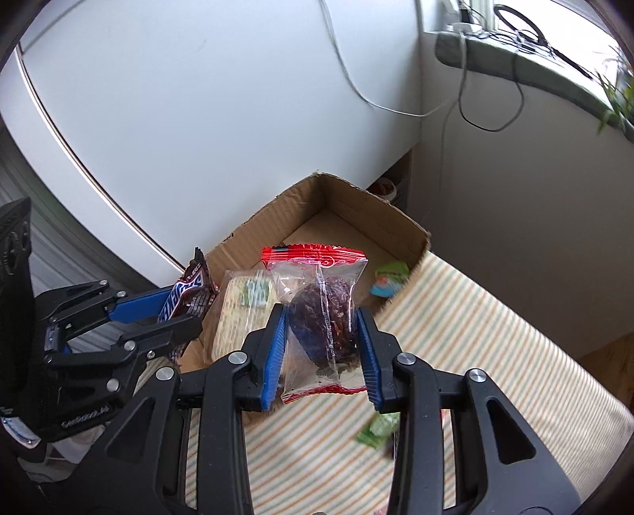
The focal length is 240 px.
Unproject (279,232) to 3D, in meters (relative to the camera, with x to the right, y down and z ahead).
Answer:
(-0.049, -0.023, 0.305)

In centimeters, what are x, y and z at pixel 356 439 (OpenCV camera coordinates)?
(3.5, 17.5, 17.6)

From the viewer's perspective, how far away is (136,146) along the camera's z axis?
176 millimetres

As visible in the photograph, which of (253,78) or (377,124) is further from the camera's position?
(377,124)

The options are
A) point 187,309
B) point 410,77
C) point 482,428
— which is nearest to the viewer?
point 482,428

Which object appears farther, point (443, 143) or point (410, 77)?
point (443, 143)

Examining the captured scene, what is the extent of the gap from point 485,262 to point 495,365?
597 millimetres

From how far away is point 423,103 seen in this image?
1.560ft

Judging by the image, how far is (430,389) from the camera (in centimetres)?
5.9

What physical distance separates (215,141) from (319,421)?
31.5 centimetres

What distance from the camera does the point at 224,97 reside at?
215 millimetres

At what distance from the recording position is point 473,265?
27.84 inches

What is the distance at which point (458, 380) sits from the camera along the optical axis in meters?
0.065

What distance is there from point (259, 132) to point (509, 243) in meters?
0.672

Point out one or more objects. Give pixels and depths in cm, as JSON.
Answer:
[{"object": "dark cake", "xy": [321, 313], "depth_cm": 10.0}, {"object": "Snickers", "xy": [190, 293], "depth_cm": 12.8}, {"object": "wrapped sandwich", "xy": [238, 313], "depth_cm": 23.0}]

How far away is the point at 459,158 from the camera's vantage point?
0.504m

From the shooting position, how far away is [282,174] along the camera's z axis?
1.118 ft
